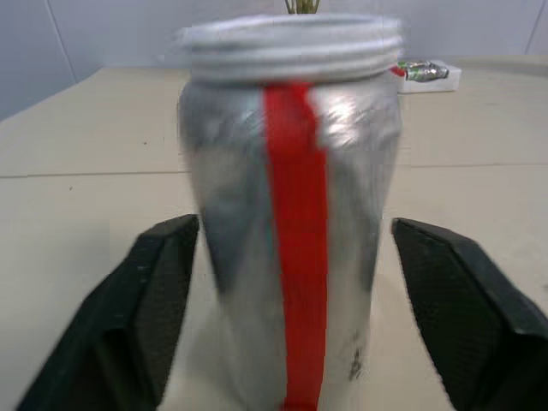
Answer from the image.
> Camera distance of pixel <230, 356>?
About 10.1 centimeters.
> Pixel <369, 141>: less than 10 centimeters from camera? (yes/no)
Yes.
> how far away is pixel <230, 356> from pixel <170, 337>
About 3.4 centimeters.
